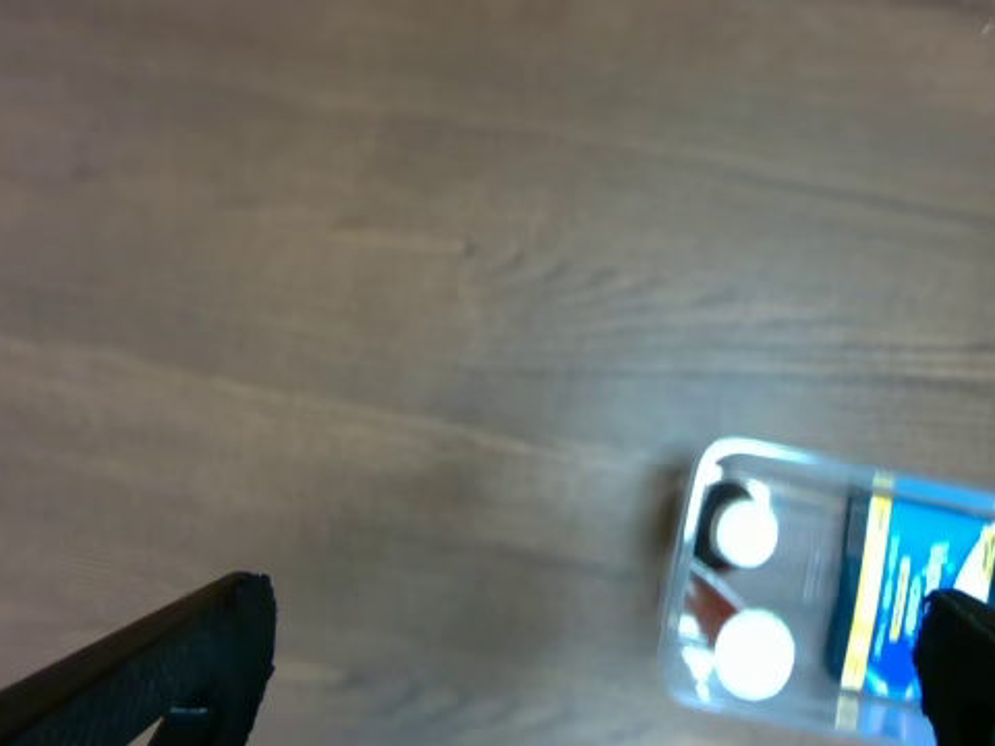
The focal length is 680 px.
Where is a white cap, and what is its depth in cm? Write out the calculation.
Position in the image: (753, 643)
Edge pixels: (754, 610), (754, 699)
Span in the image = 699 - 610 = 89 px
Real span ≈ 3.7 cm
Distance = focal length × real span / span in the image = 680 × 3.7 / 89 = 28.3 cm
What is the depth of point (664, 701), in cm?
41.6
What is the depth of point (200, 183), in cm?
45.3
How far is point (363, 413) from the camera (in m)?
0.43
